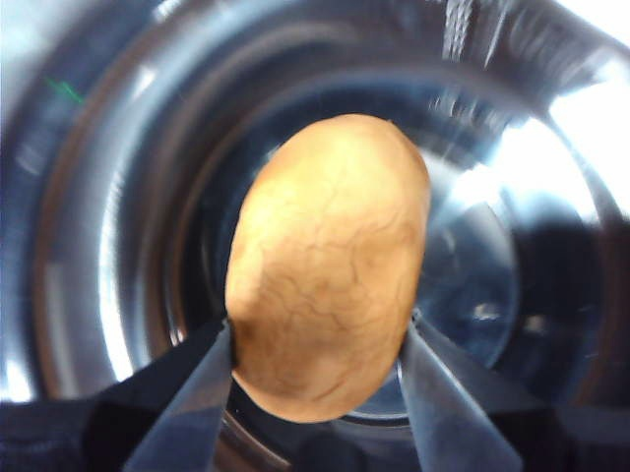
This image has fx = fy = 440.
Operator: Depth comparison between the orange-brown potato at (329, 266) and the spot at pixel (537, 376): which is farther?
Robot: the spot at pixel (537, 376)
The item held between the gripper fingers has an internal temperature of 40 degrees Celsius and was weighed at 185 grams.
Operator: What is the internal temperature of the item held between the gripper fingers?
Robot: 40 degrees Celsius
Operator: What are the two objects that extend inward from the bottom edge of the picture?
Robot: They are the fingers of a gripper.
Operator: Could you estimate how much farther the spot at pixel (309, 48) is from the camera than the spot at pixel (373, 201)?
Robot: 7.2cm
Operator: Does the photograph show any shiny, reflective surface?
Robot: Yes, there is a shiny, reflective surface in the photograph.
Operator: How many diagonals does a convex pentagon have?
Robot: A convex pentagon has five diagonals.
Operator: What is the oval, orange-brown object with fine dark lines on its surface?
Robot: It appears to be a potato.
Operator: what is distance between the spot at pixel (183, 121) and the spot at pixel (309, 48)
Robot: 6.1cm
